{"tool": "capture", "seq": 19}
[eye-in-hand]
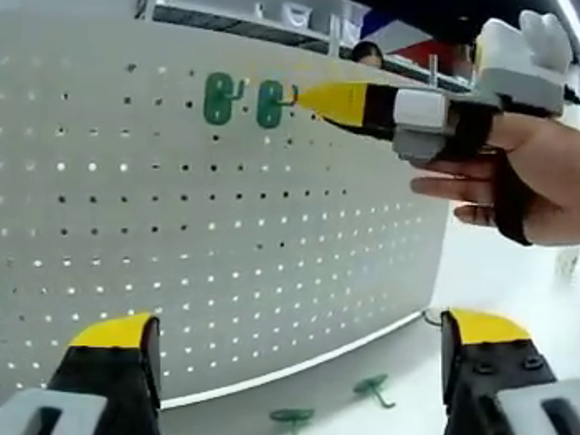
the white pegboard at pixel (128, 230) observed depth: 26.5 cm
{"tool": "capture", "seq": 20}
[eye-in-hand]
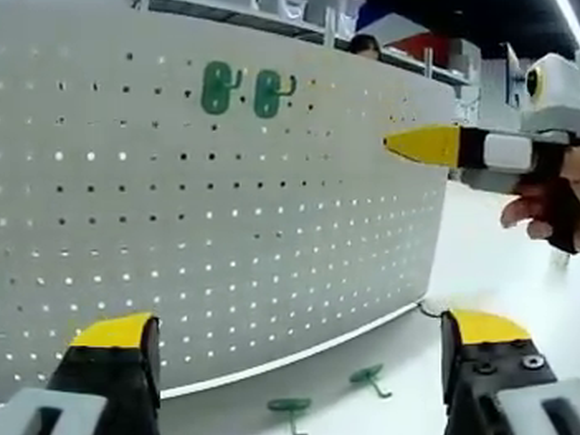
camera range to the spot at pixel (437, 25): 391.2 cm
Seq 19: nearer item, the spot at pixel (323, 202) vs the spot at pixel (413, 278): the spot at pixel (323, 202)
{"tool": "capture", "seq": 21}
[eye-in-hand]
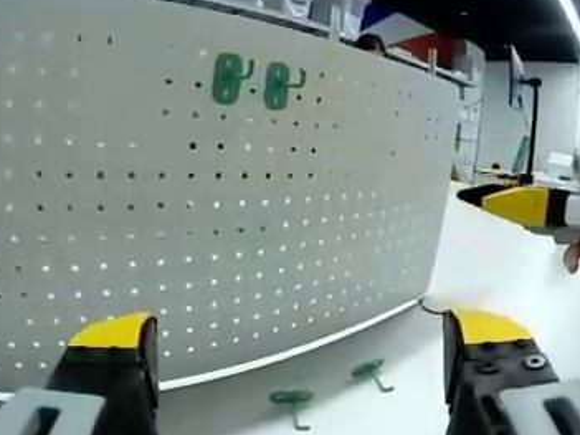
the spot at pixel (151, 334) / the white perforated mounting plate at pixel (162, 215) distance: 19.2 cm
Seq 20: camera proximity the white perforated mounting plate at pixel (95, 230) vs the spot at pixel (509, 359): the spot at pixel (509, 359)
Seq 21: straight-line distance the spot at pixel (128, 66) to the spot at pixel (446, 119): 45.1 cm
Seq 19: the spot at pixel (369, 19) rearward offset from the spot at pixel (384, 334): 296.5 cm
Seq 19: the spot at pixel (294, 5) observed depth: 246.6 cm
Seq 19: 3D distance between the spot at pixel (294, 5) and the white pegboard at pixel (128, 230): 279.6 cm
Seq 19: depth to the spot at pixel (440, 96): 18.6 cm
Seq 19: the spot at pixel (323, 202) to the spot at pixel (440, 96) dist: 20.1 cm
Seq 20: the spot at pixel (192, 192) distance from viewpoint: 29.1 cm
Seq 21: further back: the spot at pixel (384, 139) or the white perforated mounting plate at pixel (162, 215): the spot at pixel (384, 139)
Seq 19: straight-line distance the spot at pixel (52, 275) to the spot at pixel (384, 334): 44.8 cm
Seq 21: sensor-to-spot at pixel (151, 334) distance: 10.5 cm
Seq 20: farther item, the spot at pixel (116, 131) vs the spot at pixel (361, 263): the spot at pixel (361, 263)
